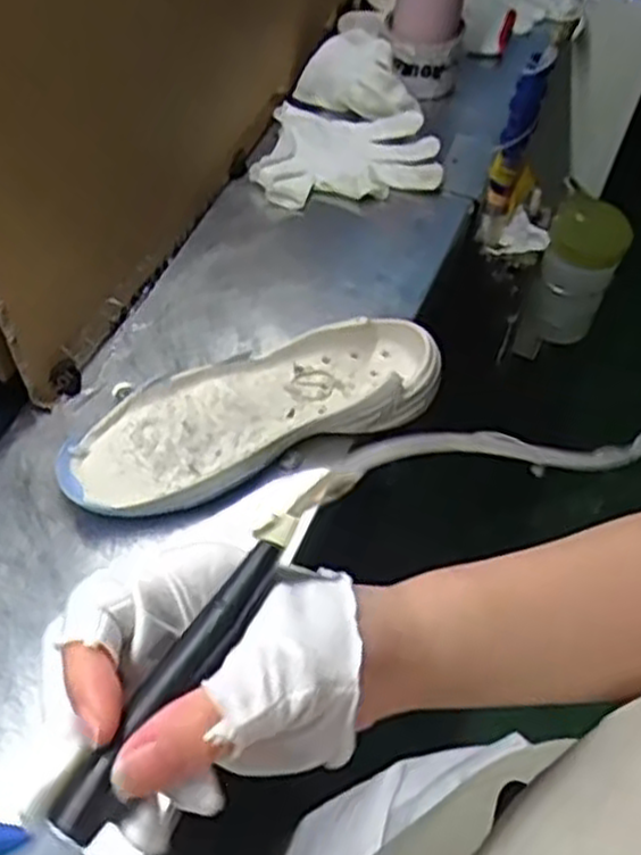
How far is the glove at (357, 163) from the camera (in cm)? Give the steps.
Opposite edges: (251, 165), (443, 176)
Real span ≈ 18.3 cm
Span in pixels = √((443 − 251)² + (176 − 165)²) = 192 px
Focal length ≈ 860 px
Distance = focal length × real span ÷ span in pixels = 860 × 18.3 ÷ 192 = 82.0 cm
